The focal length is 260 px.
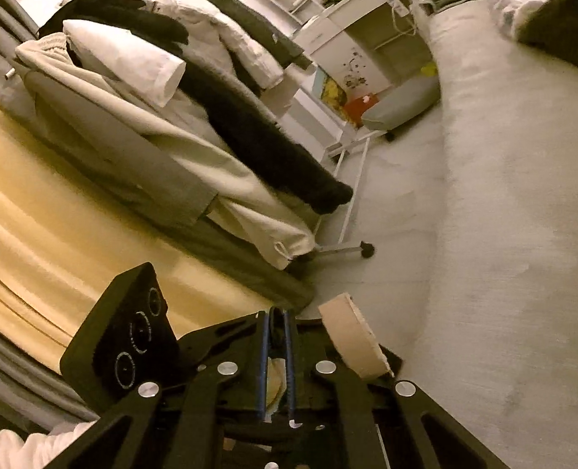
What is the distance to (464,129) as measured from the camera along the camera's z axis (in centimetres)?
24.7

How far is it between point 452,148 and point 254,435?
0.34 meters

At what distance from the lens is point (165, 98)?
17.65 inches

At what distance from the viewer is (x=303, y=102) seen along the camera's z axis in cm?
118.0

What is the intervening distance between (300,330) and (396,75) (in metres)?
1.73

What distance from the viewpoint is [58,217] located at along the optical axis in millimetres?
461

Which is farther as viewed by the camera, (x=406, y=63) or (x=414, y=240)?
(x=406, y=63)

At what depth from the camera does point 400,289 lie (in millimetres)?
677

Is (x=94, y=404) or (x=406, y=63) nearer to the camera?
(x=94, y=404)

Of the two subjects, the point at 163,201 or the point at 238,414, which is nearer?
the point at 238,414

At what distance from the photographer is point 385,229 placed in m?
0.85

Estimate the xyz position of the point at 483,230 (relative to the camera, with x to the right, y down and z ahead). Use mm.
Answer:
(161, -6, 169)

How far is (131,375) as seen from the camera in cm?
9.0

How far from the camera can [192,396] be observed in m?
0.06

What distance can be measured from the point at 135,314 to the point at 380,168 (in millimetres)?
1124

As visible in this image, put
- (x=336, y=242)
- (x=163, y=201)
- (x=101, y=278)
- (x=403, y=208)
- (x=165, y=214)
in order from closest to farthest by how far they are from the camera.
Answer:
1. (x=163, y=201)
2. (x=101, y=278)
3. (x=165, y=214)
4. (x=403, y=208)
5. (x=336, y=242)

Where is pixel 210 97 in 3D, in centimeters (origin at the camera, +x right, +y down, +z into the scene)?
(-16.8, -30.7, 49.9)

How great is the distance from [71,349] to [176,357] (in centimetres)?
8.8

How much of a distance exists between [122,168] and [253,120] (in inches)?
11.26

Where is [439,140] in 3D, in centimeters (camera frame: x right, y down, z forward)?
(60.9, -38.7, 86.4)

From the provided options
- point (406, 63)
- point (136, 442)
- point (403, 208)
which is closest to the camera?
point (136, 442)

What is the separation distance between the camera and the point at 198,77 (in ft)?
1.54

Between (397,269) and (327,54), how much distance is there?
129.1 centimetres
